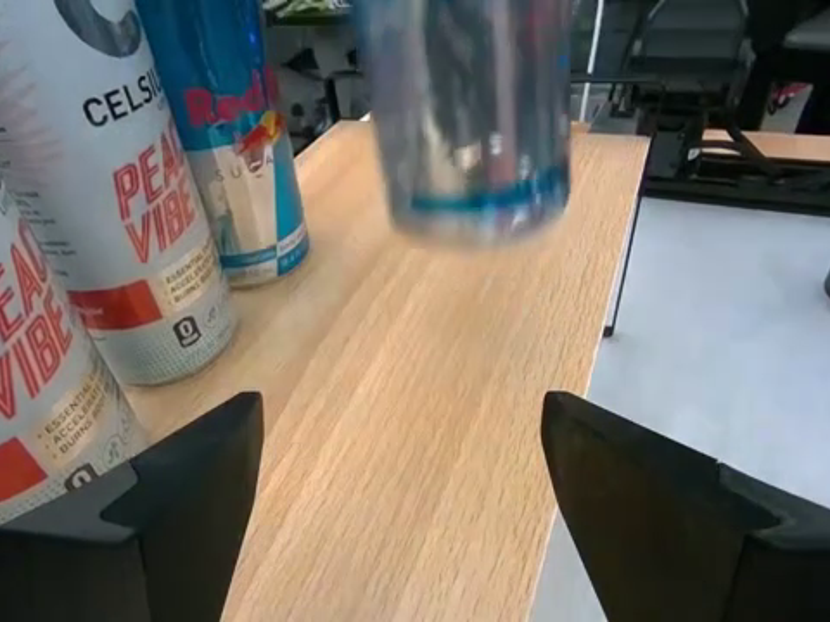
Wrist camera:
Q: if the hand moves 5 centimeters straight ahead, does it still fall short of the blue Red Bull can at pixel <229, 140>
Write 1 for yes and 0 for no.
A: 1
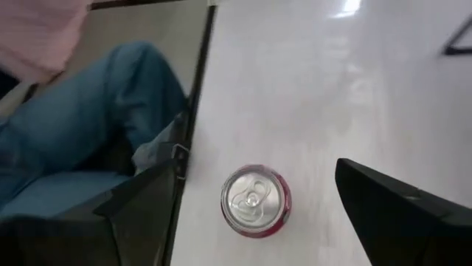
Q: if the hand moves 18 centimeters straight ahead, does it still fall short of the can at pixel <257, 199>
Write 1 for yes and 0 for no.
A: 0
